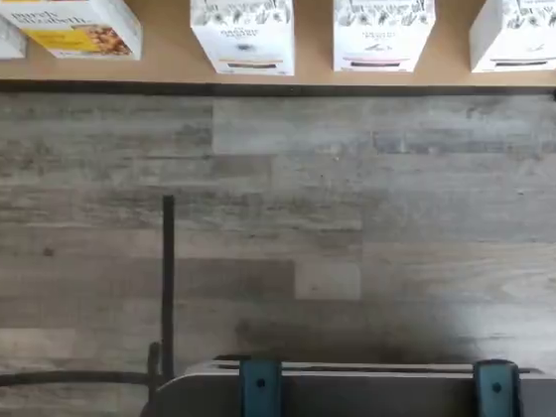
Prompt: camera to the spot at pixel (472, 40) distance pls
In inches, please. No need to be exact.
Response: 35 inches

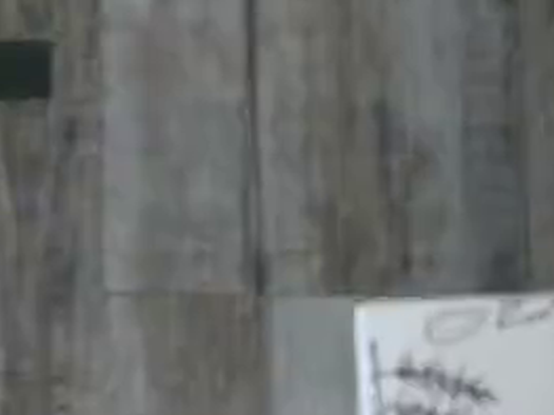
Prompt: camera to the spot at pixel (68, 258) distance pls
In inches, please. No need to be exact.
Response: 16 inches

